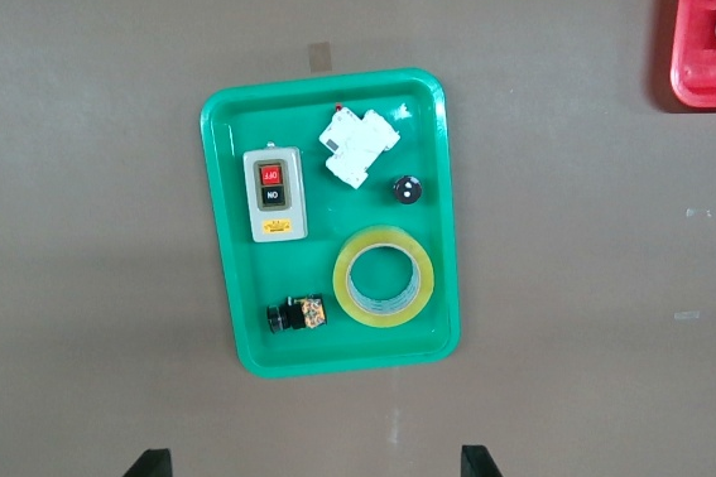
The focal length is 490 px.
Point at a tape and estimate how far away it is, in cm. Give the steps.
Pixel: (375, 313)
Edges: (383, 226), (383, 327)
Span in the image = 327 - 226 = 101 px
True span: about 11.3 cm
Distance = focal length * true span / span in the image = 490 * 11.3 / 101 = 54.8 cm
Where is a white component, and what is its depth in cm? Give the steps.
Pixel: (355, 139)
Edges: (330, 169), (378, 113)
Span in the image = sqrt((378 - 330)^2 + (169 - 113)^2) = 74 px
True span: about 7.6 cm
Distance = focal length * true span / span in the image = 490 * 7.6 / 74 = 50.3 cm
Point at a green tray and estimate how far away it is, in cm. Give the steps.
Pixel: (286, 114)
Edges: (319, 77), (347, 370)
Span in the image = sqrt((347 - 319)^2 + (370 - 77)^2) = 294 px
True span: about 33.2 cm
Distance = focal length * true span / span in the image = 490 * 33.2 / 294 = 55.3 cm
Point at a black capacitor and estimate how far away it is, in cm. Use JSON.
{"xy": [405, 187], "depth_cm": 51.3}
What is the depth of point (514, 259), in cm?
58.0
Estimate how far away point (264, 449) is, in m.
0.637
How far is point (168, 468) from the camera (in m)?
0.147
